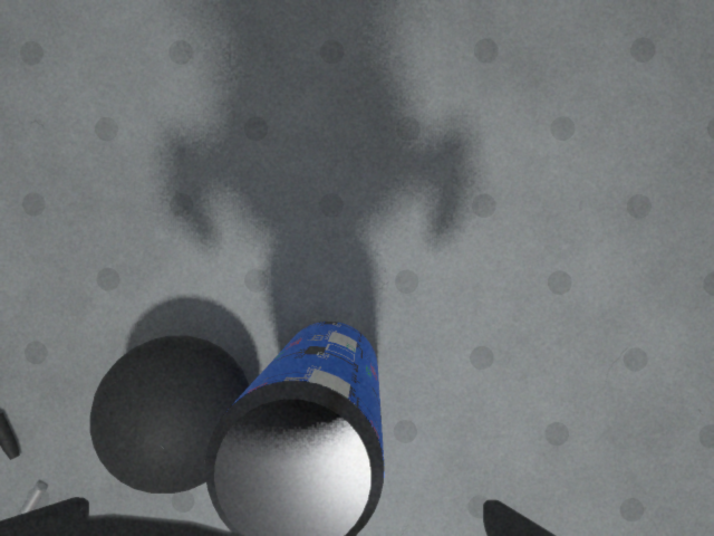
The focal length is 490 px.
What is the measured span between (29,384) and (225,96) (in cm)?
19.7

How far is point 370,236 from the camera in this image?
273 mm

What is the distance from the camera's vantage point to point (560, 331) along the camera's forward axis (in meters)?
0.271

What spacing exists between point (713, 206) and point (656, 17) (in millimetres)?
106

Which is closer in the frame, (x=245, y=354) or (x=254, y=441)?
(x=254, y=441)

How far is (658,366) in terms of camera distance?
27.1cm

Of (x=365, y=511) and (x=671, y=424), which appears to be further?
(x=671, y=424)

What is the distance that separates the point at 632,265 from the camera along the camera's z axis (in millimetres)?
269

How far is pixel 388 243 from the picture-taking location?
10.73 inches

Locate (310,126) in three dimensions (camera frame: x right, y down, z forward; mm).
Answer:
(-25, -77, 272)

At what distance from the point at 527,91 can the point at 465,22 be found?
1.95 inches

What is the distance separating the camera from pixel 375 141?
0.889 feet

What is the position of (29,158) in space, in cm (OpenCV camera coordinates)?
(-18.3, -6.1, 27.6)

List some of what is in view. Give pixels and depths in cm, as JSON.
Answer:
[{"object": "can", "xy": [302, 441], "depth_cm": 14.1}, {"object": "ball", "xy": [163, 411], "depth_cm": 20.7}]

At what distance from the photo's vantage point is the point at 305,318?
275mm

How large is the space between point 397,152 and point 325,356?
0.443ft

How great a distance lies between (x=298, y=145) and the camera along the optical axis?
0.272m

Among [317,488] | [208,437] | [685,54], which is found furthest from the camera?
[685,54]
